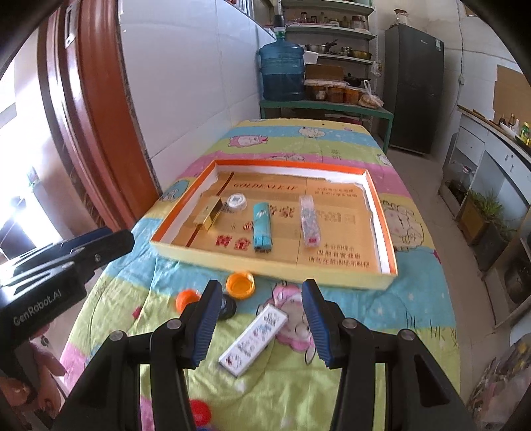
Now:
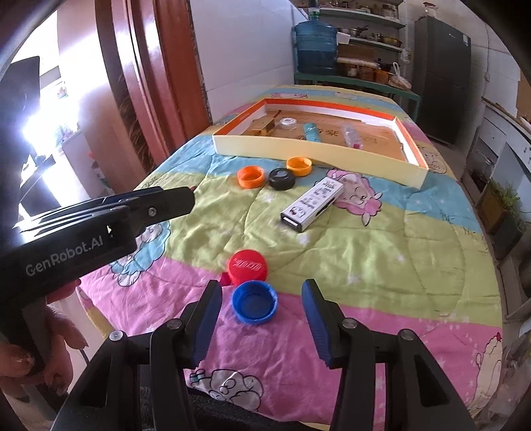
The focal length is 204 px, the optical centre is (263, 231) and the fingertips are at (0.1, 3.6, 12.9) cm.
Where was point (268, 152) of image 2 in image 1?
[208, 263]
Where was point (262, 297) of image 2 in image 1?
out of view
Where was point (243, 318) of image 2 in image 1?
out of view
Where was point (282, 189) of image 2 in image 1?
[223, 319]
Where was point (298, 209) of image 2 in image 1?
[234, 358]
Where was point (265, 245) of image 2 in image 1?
[207, 390]
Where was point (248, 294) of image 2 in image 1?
out of view
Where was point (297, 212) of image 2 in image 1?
[234, 362]
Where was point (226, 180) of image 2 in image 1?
[167, 303]
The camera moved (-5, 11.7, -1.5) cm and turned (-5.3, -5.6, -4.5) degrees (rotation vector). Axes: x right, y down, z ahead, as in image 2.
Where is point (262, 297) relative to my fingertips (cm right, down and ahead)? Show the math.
Match in image 1: out of view, so can't triangulate
Depth by eye ≈ 13.9 cm
Right of the camera = (x − centre x) × depth / focal length = (262 − 263) × 13.9 / 204 = -0.1 cm
Down from the camera = (y − centre y) × depth / focal length = (297 − 231) × 13.9 / 204 = 4.5 cm
From the fingertips = (right, down, depth) − fingertips = (-0.1, 4.5, 13.9) − (0.1, 3.6, 12.9) = (-0.2, 0.9, 1.0) cm
If I closed now, would that point be between the fingertips? maybe
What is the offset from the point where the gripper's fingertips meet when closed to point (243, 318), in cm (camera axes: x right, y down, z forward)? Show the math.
Match in image 1: out of view, so can't triangulate
Depth by eye ≈ 12.6 cm
Right of the camera ≈ -1.3 cm
Down from the camera ≈ 5.7 cm
From the fingertips = (right, down, depth) − fingertips = (-1.3, 5.7, 12.6) − (0.1, 3.6, 12.9) = (-1.4, 2.1, -0.3) cm
If I closed now, would that point be between the fingertips? no
